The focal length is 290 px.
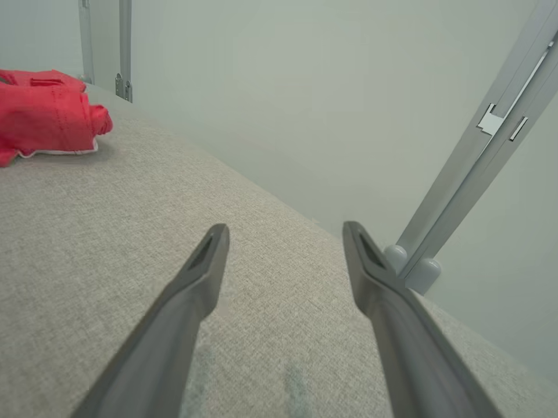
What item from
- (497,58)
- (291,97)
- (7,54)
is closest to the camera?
(497,58)

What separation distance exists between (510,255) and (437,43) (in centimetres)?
32.1

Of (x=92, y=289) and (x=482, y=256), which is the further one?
(x=482, y=256)

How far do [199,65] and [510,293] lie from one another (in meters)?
0.78

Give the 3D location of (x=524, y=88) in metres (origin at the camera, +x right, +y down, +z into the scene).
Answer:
(0.312, -0.153, 0.356)

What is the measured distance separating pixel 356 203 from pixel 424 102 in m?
0.20

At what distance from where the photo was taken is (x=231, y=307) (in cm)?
16.1

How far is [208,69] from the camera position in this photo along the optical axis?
0.68 metres

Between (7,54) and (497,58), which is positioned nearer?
(497,58)

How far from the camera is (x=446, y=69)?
399 millimetres

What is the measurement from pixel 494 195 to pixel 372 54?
0.28m

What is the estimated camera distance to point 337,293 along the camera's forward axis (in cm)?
19.7

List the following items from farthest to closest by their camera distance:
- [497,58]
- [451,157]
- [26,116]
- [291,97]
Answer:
[291,97] > [451,157] > [497,58] > [26,116]

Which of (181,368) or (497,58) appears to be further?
(497,58)

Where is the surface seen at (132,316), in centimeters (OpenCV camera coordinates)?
(-7.3, 5.3, 14.1)

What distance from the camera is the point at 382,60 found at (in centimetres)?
44.5

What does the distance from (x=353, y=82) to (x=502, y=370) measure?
43.4 cm

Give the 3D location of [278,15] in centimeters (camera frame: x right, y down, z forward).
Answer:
(0.0, -36.5, 53.1)

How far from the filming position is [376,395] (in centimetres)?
14.3

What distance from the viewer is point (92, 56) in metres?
0.81

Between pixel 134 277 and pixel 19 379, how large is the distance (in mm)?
64

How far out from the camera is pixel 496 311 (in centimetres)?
44.6

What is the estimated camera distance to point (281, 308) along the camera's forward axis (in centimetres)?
17.1
